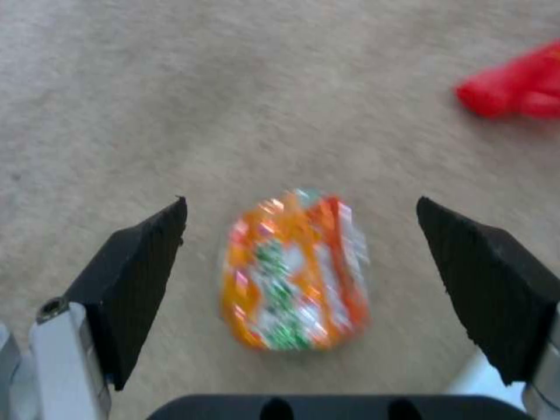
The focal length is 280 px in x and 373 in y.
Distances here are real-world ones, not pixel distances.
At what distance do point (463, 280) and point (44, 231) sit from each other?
12.53 inches

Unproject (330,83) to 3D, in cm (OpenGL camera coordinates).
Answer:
(4.7, 8.9, -26.6)

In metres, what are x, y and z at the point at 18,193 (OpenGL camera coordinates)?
(-0.256, 0.012, -0.275)

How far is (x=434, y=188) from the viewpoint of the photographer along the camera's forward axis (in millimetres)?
216

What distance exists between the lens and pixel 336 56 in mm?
277

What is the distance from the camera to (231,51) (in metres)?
0.300

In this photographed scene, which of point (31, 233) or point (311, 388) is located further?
point (31, 233)

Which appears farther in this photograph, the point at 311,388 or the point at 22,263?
the point at 22,263

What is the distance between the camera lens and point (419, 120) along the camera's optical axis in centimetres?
23.8

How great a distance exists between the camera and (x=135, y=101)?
11.67 inches

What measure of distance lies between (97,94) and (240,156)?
0.608ft

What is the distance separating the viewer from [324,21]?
11.68 inches

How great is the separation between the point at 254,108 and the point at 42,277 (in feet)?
0.699

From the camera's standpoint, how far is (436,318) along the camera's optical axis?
0.605 feet

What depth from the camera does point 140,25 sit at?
0.341 metres

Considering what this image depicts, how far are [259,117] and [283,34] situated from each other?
0.085 metres

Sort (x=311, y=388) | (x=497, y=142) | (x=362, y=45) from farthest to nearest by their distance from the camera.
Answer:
(x=362, y=45), (x=497, y=142), (x=311, y=388)

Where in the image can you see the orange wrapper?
(295, 269)
